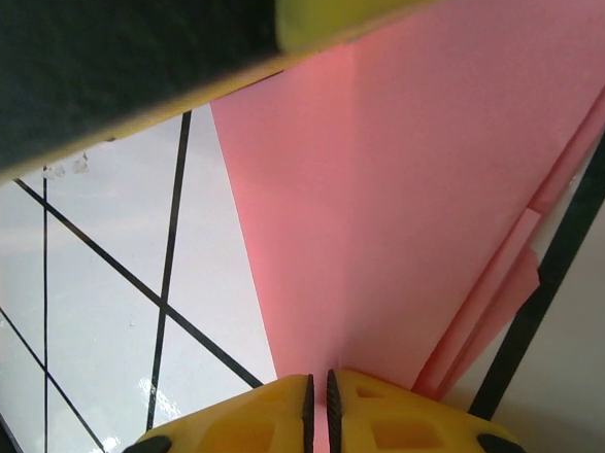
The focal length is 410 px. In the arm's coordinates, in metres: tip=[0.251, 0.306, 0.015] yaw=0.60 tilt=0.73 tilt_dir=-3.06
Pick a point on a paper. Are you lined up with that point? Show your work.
Paper: at (416, 199)
Going straight down, the gripper lands at: (329, 389)
Error right in the image ~ 0.023 m
Error up in the image ~ 0.044 m
Image right, in the arm's axes = (cos(yaw), sin(yaw)) = (cos(0.60), sin(0.60)) = (0.825, 0.565)
Image up, in the arm's axes = (-sin(yaw), cos(yaw)) = (-0.565, 0.825)
Move = error right * image right + error up * image up = 0.023 * (0.825, 0.565) + 0.044 * (-0.565, 0.825) = (-0.006, 0.049) m
Target = tip + move = (0.251, 0.306) + (-0.006, 0.049) = (0.245, 0.355) m
Distance to move = sqrt((-0.006)**2 + 0.049**2) = 0.049 m
Lined up (within 0.02 m)? 0.049 >= 0.02, so no
